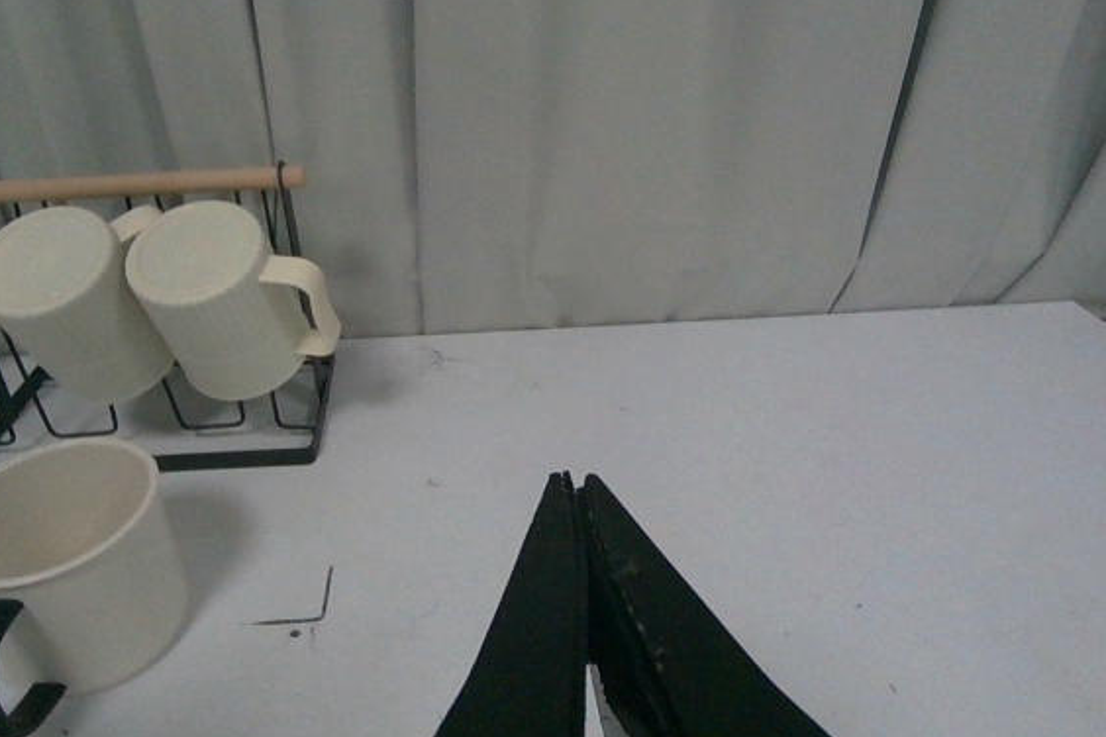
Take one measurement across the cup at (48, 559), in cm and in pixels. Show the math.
True size ≈ 11.4 cm
Edge pixels: (23, 456), (81, 692)
Size in the image = √((81 - 23)² + (692 - 456)²) = 243 px
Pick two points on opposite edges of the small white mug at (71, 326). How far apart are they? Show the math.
True size ≈ 10.9 cm
Edge pixels: (61, 206), (77, 393)
Size in the image = √((77 - 61)² + (393 - 206)²) = 188 px
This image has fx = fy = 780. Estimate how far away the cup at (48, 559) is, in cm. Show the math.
Distance from the camera = focal length × true size / size in the image = 780 × 11.4 / 243 = 36.6 cm
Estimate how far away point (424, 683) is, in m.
0.369
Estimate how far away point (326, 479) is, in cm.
49.5
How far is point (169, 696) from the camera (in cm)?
36.5
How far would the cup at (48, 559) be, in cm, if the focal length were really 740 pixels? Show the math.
Distance from the camera = focal length × true size / size in the image = 740 × 11.4 / 243 = 34.7 cm
